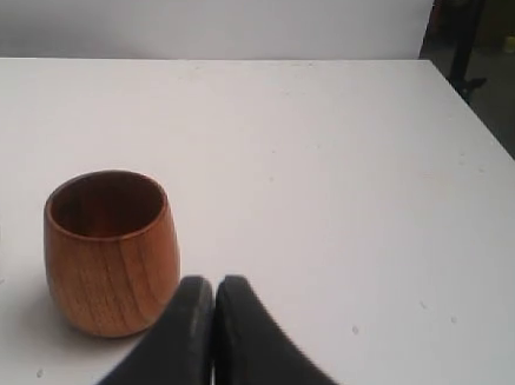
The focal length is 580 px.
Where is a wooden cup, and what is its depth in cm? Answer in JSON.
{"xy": [110, 241], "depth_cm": 30.0}
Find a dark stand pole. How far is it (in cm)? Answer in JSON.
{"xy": [467, 33], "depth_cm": 74.3}
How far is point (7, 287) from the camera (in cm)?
37.7
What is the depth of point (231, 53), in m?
0.725
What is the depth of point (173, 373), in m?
0.082
